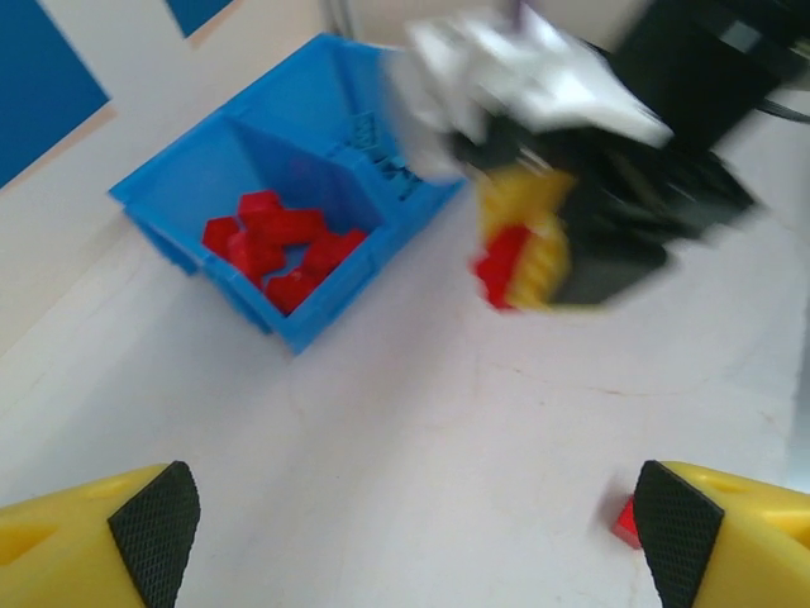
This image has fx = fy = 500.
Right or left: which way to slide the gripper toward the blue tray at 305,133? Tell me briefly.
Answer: The blue tray at 305,133 lies to the gripper's left.
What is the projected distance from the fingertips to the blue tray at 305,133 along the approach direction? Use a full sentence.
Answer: In the gripper's forward direction, the gap from the tips to the blue tray at 305,133 measures 43 cm.
